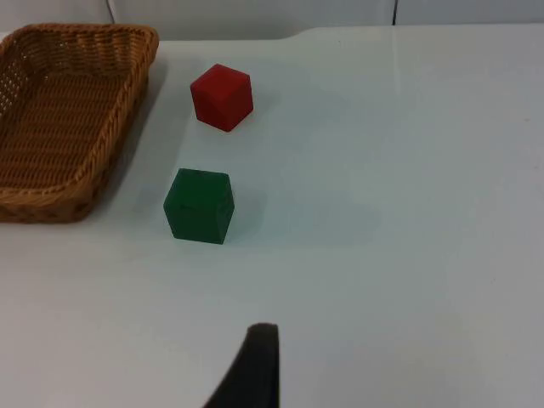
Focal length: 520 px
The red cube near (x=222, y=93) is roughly 0.08 m across.
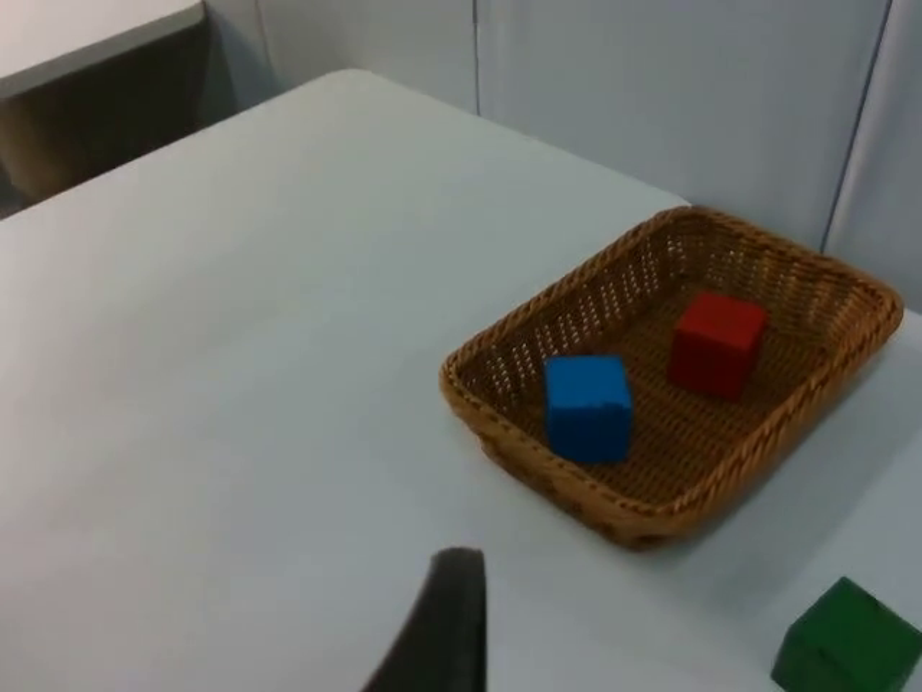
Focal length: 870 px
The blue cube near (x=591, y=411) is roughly 0.05 m across.
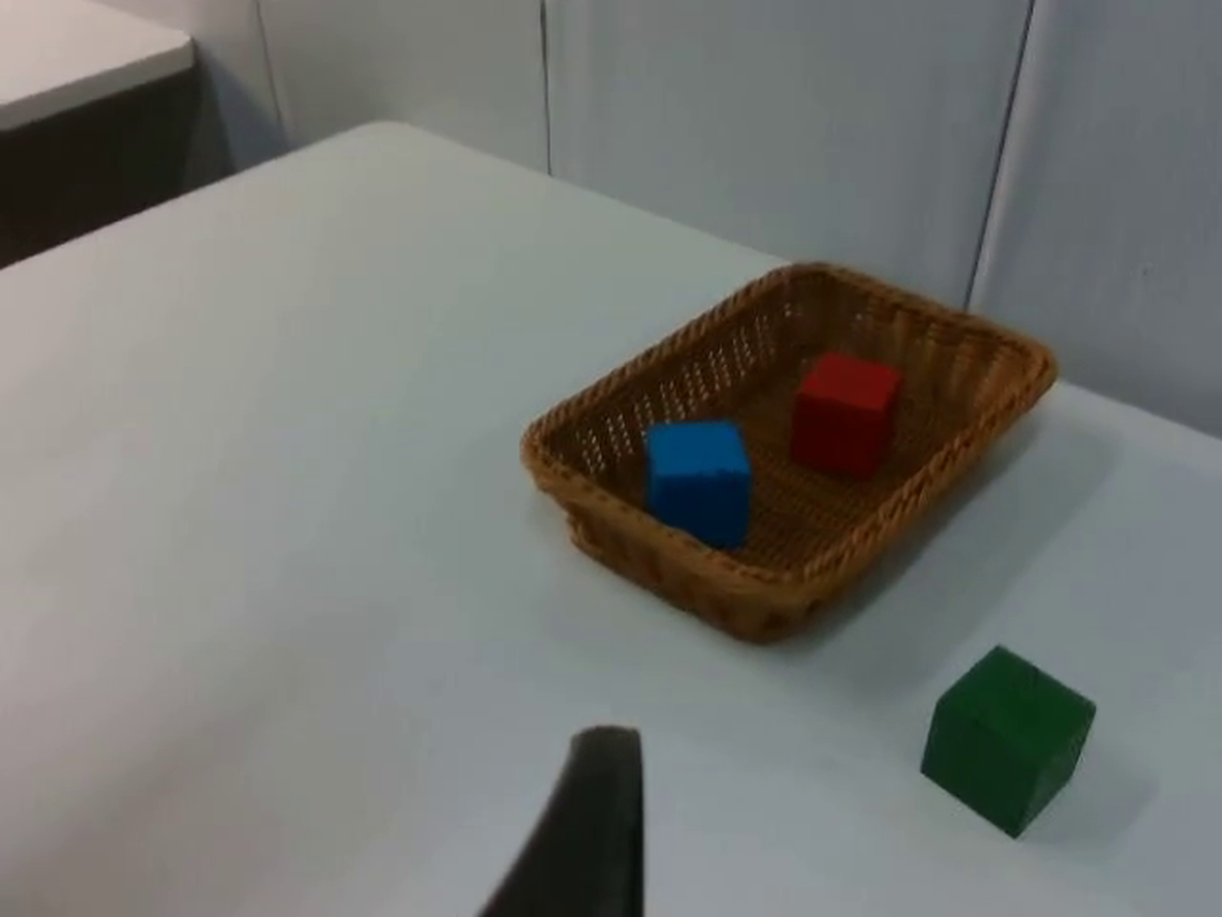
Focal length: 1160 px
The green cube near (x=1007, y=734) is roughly 0.07 m across.
